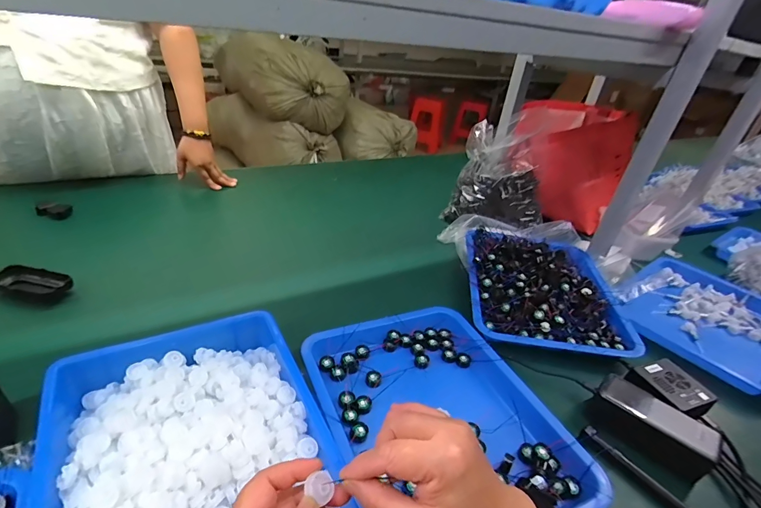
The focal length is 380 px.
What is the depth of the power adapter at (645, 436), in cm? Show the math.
Edge pixels: (596, 390), (715, 465)
True size ≈ 17.8 cm
Size in the image = √((715 − 596)² + (465 − 390)²) = 141 px
Distance = focal length × true size / size in the image = 380 × 17.8 / 141 = 48.0 cm
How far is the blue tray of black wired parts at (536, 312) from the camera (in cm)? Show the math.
Edge pixels: (471, 316), (642, 340)
True size ≈ 31.6 cm
Size in the image = √((642 − 471)² + (340 − 316)²) = 173 px
Distance = focal length × true size / size in the image = 380 × 31.6 / 173 = 69.4 cm
